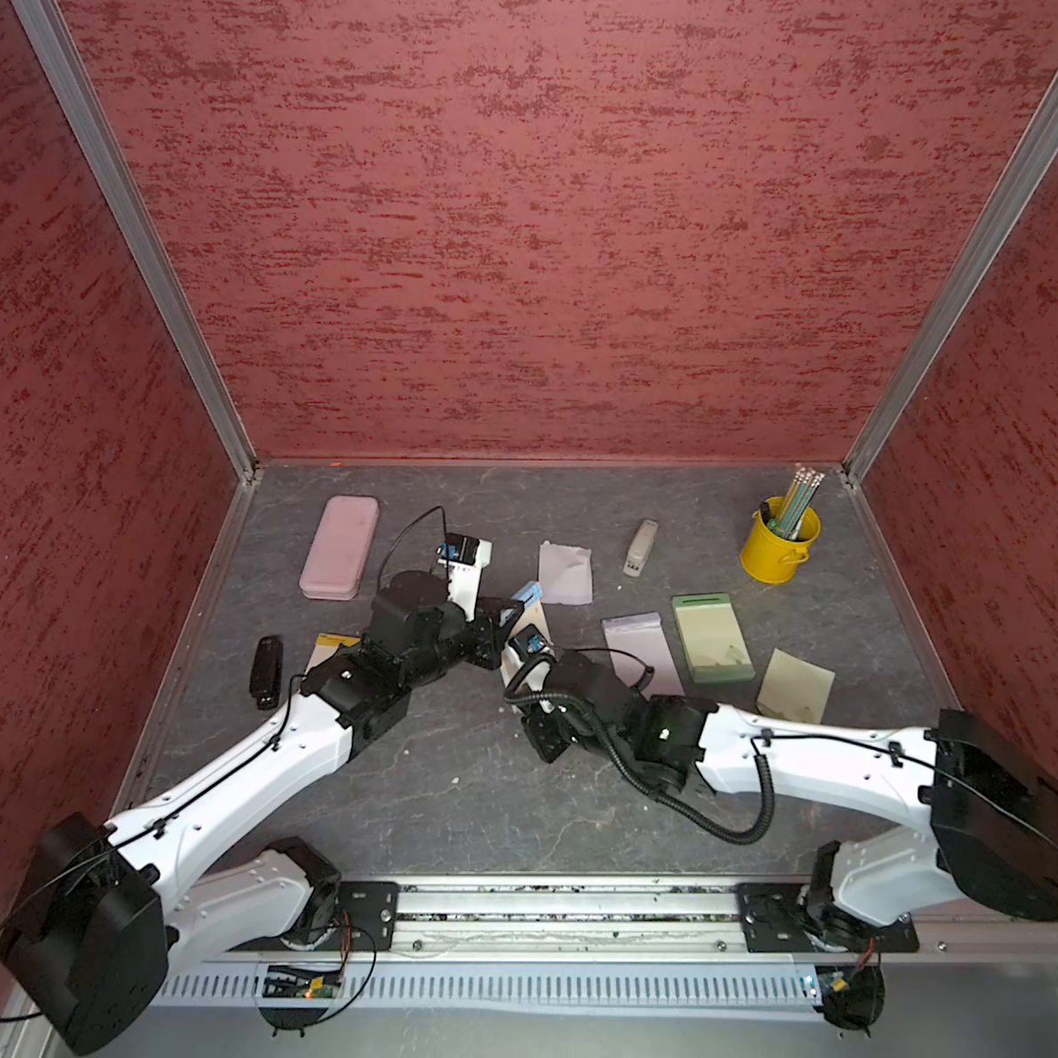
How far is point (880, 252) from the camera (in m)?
0.939
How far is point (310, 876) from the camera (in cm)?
65.1
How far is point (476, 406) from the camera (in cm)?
115.8
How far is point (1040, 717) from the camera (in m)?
0.835
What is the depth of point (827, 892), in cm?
64.9
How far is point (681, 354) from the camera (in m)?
1.075
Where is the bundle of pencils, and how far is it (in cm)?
(803, 483), 97.9 cm
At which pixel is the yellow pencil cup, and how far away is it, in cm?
(769, 557), 101.8 cm
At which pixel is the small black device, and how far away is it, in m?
(270, 654), 0.941 m
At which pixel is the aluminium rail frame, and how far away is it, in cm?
(488, 968), 73.6 cm
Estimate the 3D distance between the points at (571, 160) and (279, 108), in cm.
37.0
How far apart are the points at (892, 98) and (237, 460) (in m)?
1.175
